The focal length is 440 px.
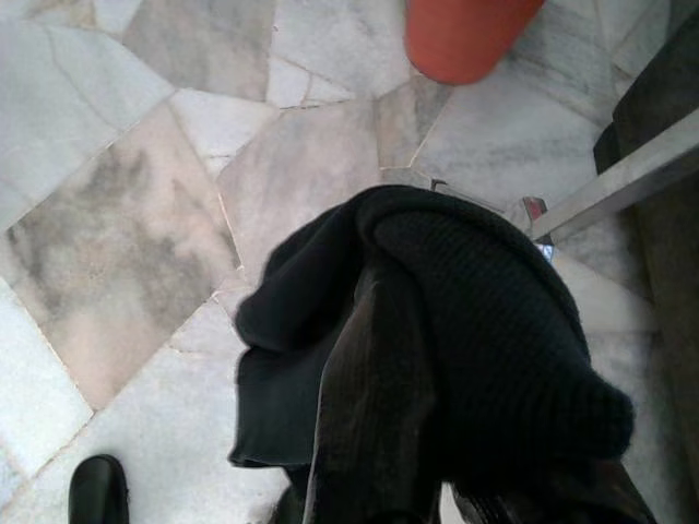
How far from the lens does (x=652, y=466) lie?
2.255 feet

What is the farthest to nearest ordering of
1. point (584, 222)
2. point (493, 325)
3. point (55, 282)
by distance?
point (55, 282) > point (584, 222) > point (493, 325)

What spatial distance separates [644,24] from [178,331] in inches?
43.59

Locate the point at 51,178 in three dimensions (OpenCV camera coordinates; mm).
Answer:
(-489, -127, 718)

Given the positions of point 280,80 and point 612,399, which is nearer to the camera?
point 612,399

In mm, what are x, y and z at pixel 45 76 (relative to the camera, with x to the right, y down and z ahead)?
(-537, -314, 772)

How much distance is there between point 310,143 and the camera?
2.564 ft

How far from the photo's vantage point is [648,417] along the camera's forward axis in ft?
2.320

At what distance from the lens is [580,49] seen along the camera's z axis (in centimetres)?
91.1

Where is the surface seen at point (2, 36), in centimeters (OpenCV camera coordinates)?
(-62.1, -39.0, 78.8)

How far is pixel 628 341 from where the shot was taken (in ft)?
2.430

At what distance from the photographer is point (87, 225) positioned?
70.1 cm

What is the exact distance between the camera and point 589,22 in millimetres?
932

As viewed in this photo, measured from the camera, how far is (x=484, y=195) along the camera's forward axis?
78.8cm

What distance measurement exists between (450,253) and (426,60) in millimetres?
834

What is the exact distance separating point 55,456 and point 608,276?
2.965 ft

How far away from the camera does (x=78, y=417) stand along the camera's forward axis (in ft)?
2.044

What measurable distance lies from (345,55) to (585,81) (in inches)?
19.10

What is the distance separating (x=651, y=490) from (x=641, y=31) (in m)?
0.889

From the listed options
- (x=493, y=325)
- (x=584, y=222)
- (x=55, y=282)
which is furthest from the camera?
(x=55, y=282)

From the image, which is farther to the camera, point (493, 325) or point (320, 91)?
point (320, 91)

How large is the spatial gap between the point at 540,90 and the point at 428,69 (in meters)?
0.233

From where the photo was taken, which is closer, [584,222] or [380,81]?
[584,222]
